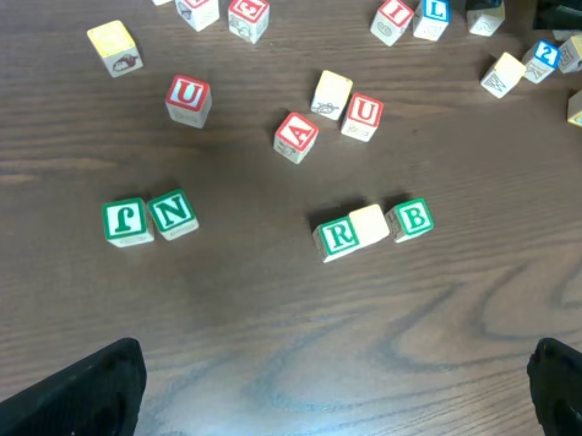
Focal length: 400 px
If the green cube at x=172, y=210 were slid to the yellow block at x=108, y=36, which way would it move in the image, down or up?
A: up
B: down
A
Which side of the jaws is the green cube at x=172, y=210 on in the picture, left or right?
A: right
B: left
B
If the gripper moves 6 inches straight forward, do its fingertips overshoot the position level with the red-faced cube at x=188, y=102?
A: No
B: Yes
A
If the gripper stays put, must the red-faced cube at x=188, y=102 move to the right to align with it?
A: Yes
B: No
A
